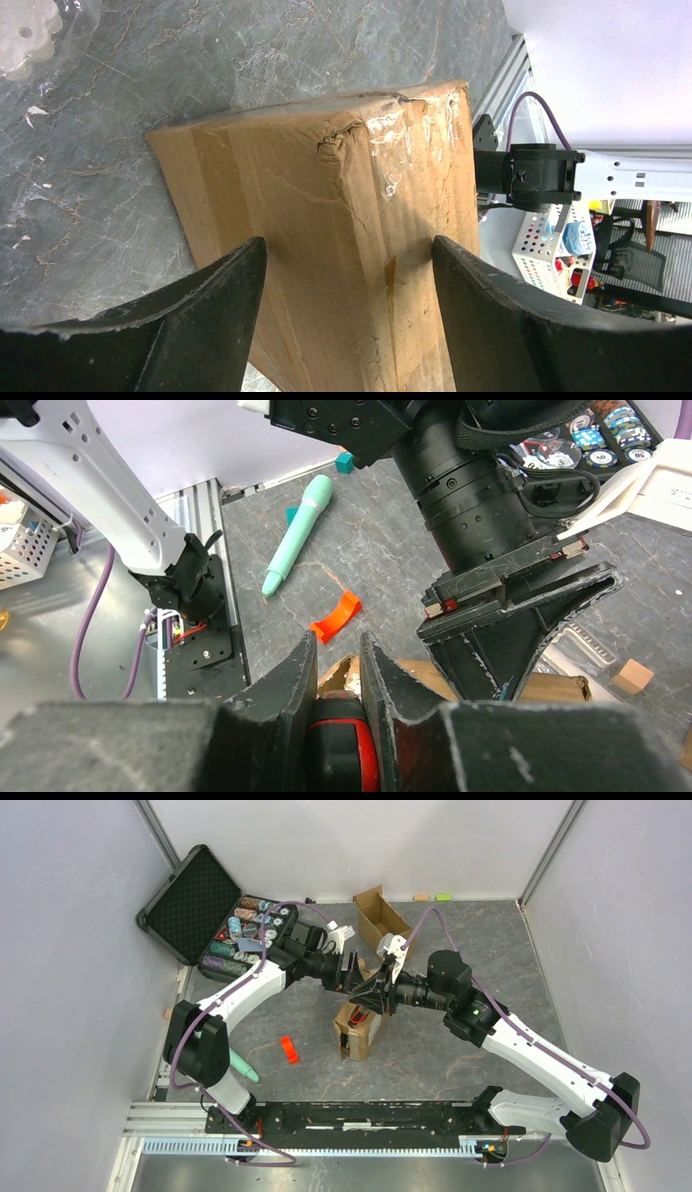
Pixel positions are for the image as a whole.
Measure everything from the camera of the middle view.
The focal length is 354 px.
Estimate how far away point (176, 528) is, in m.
0.41
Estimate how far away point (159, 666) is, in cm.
51.2
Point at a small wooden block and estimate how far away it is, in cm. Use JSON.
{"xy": [632, 676], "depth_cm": 37.3}
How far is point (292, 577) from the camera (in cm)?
55.4
